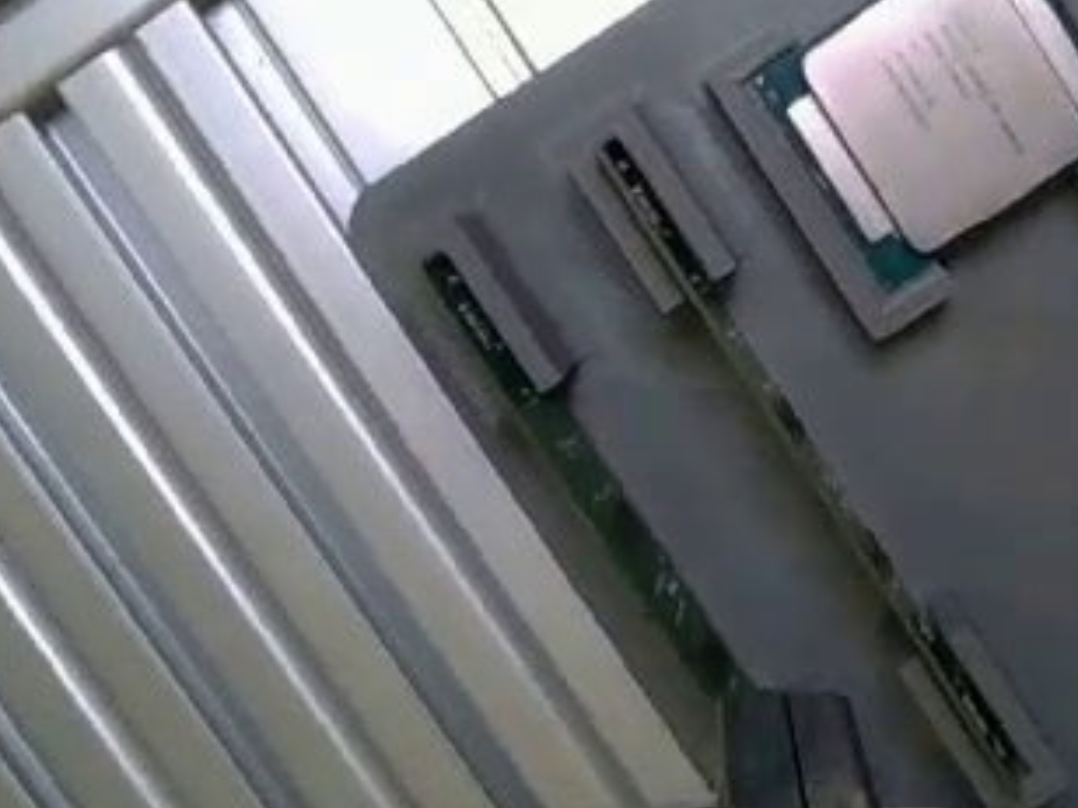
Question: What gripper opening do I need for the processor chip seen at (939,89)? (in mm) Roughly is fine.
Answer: about 38mm

